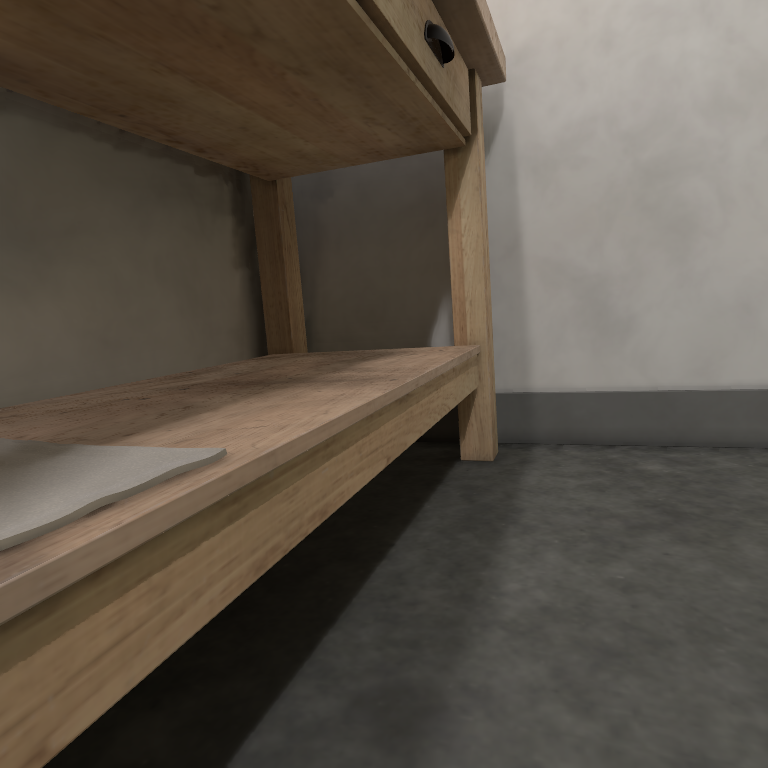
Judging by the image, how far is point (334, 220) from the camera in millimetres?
1323

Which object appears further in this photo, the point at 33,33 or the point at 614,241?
the point at 614,241

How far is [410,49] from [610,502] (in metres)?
0.716

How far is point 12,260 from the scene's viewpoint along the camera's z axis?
75.3 cm

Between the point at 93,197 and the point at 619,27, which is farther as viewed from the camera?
the point at 619,27

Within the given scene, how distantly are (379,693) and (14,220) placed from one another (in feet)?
2.547

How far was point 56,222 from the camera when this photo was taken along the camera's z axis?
0.817m

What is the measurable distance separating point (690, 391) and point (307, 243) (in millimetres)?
940

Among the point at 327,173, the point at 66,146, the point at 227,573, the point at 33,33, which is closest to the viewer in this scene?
the point at 227,573

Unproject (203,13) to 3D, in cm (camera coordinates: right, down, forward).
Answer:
(-17.7, -36.3, 52.6)

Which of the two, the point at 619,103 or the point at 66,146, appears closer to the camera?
the point at 66,146

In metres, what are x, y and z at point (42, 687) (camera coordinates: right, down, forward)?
(-0.139, 0.123, 0.218)

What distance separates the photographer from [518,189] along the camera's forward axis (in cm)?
116.4

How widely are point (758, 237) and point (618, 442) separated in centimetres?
47.9

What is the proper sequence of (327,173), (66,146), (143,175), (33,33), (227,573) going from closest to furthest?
(227,573), (33,33), (66,146), (143,175), (327,173)

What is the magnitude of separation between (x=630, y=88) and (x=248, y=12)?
848 millimetres

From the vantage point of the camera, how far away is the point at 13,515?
25.7cm

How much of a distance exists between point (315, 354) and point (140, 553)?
2.971 ft

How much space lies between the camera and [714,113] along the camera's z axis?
1022 mm

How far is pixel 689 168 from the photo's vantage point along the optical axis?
1050 millimetres

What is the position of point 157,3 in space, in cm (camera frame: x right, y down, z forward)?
(-21.3, -35.8, 50.4)

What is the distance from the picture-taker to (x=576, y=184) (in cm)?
112.3

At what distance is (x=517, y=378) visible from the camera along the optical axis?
48.39 inches
